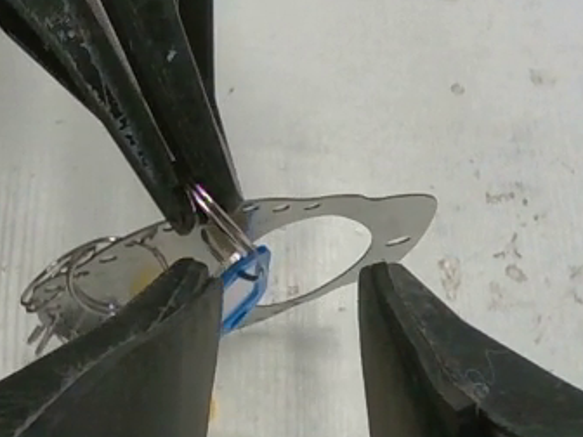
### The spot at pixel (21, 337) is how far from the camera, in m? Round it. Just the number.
0.32

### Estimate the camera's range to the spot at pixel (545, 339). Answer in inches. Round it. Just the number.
14

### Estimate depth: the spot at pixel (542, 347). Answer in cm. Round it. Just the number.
35

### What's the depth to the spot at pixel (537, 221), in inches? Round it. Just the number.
15

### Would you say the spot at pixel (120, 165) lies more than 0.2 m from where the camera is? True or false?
True.

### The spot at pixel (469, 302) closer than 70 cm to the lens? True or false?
True.

